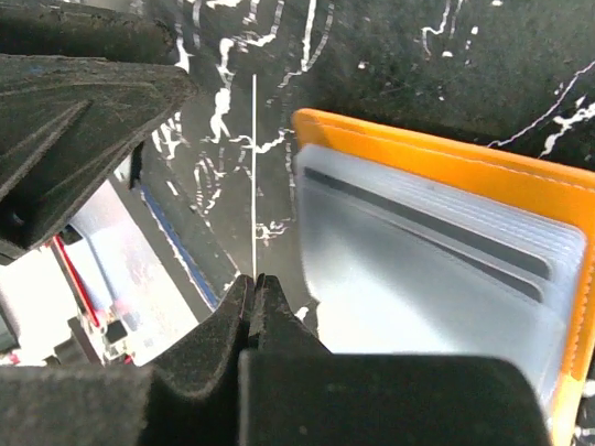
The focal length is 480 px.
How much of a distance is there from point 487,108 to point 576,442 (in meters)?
0.101

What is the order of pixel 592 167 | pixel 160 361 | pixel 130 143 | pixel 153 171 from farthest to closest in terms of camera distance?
pixel 153 171, pixel 130 143, pixel 592 167, pixel 160 361

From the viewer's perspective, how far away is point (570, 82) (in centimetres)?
10.3

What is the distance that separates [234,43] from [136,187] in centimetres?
20.4

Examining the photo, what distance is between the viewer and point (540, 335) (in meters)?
0.129

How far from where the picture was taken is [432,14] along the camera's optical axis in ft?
0.394

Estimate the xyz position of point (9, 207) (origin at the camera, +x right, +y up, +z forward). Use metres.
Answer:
(-0.095, 0.005, 0.153)

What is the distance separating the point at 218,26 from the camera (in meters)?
0.192

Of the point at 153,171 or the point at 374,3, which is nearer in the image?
the point at 374,3

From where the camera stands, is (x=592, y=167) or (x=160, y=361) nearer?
(x=160, y=361)

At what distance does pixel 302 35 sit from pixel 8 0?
9.2cm

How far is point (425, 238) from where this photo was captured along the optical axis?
0.485 feet

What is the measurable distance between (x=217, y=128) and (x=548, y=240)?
15.7cm

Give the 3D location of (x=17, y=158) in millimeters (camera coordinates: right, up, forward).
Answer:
(-84, 19, 139)

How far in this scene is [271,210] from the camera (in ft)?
0.723

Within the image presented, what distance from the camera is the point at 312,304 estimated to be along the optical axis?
22.8cm

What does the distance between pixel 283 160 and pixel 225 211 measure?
0.074 meters

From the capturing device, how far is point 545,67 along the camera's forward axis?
4.14 inches

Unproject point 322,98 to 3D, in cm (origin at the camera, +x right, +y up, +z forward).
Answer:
(0.8, 4.2, 16.3)

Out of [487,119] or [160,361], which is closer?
[160,361]

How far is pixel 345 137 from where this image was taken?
0.516ft

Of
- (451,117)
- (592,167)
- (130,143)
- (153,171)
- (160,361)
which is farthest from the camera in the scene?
(153,171)

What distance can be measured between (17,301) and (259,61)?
217.2 centimetres
